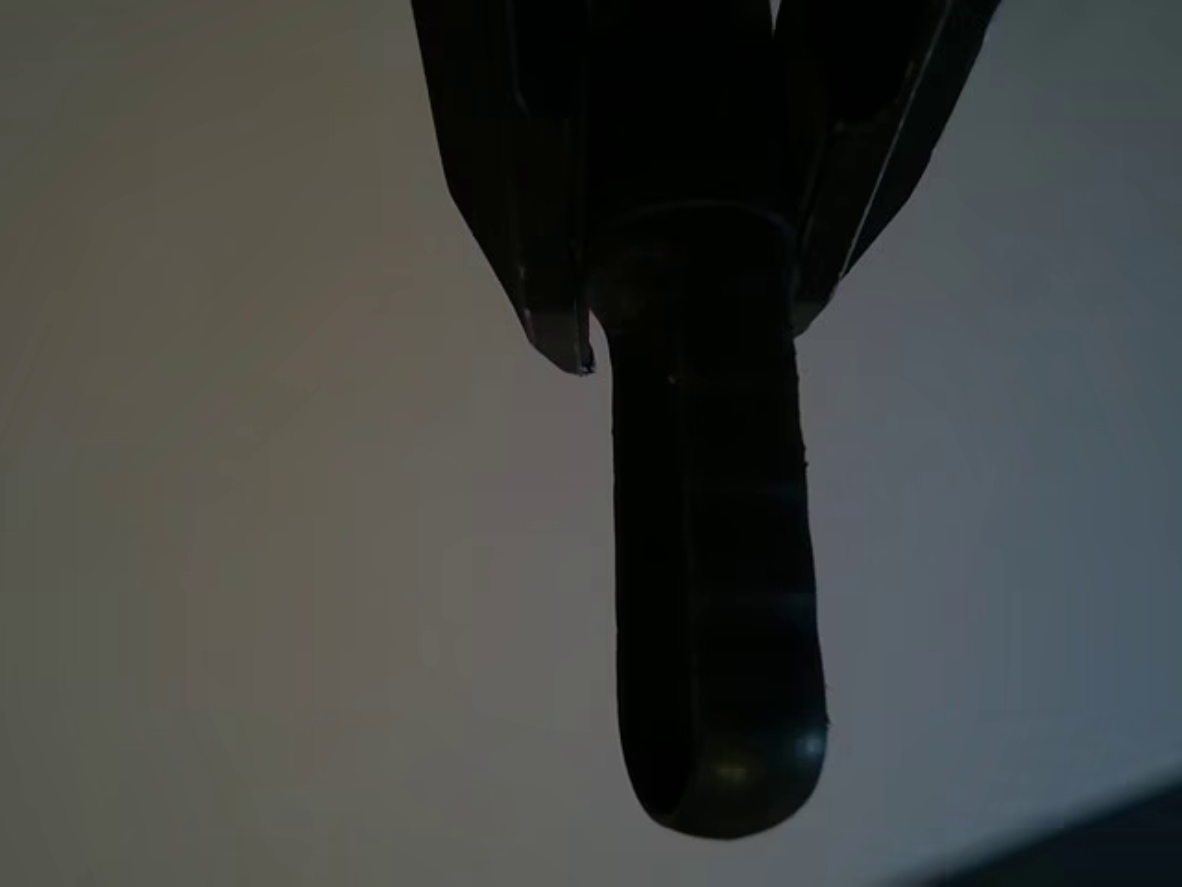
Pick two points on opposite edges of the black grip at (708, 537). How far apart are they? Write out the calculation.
Actual size ≈ 5.4 cm
Opposite edges: (683, 209), (732, 835)
Size in the image = √((732 - 683)² + (835 - 209)²) = 628 px
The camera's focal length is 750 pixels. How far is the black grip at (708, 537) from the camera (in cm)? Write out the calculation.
Depth = focal length × actual size / size in the image = 750 × 5.4 / 628 = 6.4 cm
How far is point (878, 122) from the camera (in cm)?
6.4
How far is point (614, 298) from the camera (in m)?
0.071
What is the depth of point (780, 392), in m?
0.063
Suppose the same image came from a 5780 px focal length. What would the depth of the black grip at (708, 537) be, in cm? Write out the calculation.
Depth = focal length × actual size / size in the image = 5780 × 5.4 / 628 = 49.7 cm
